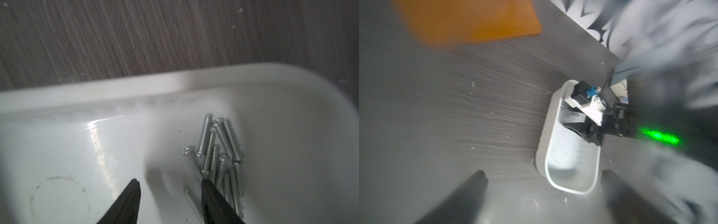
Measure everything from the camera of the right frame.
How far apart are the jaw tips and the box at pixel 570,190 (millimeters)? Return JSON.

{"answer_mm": 218}

